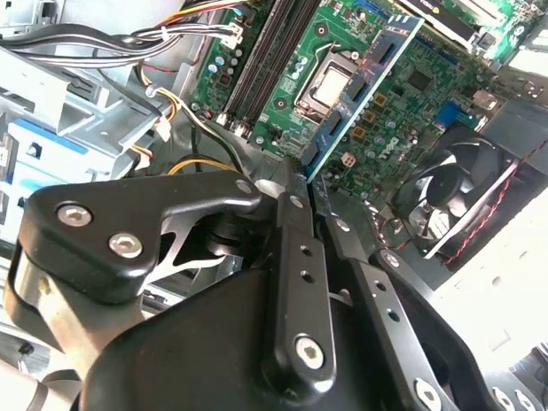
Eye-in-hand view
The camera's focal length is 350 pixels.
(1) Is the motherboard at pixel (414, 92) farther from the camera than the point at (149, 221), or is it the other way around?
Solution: the motherboard at pixel (414, 92)
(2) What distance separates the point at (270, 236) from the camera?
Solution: 0.112m
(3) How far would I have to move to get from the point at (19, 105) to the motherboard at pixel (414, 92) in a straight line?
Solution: 0.321m
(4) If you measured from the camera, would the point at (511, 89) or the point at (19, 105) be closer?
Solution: the point at (19, 105)
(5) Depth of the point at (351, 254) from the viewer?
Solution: 0.113m
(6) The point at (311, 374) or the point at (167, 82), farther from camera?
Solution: the point at (167, 82)
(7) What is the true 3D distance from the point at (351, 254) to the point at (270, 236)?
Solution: 0.026m
